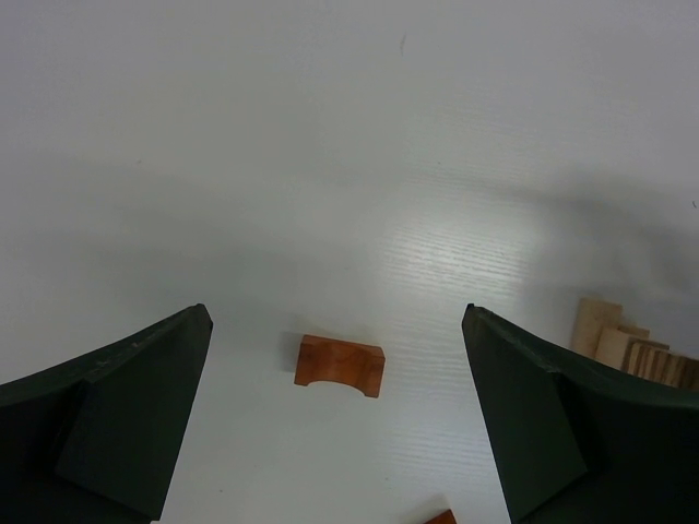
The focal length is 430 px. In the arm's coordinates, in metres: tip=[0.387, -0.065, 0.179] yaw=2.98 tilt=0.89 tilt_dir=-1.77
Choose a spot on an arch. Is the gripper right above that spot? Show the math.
Arch: at (340, 365)
Where the gripper would land: (335, 290)
Error right in the image ≈ 0.003 m
Error up in the image ≈ -0.053 m
Image right, in the arm's axes = (cos(yaw), sin(yaw)) = (cos(2.98), sin(2.98)) = (-0.987, 0.161)
Image up, in the arm's axes = (-sin(yaw), cos(yaw)) = (-0.161, -0.987)
Move = error right × image right + error up × image up = 0.003 × (-0.987, 0.161) + (-0.053) × (-0.161, -0.987) = (0.006, 0.053) m
New position = tip + move = (0.387, -0.065) + (0.006, 0.053) = (0.393, -0.012) m
Distance to move = √(0.006² + 0.053²) = 0.053 m
Lined up (within 0.02 m)? 0.053 ≥ 0.02, so no
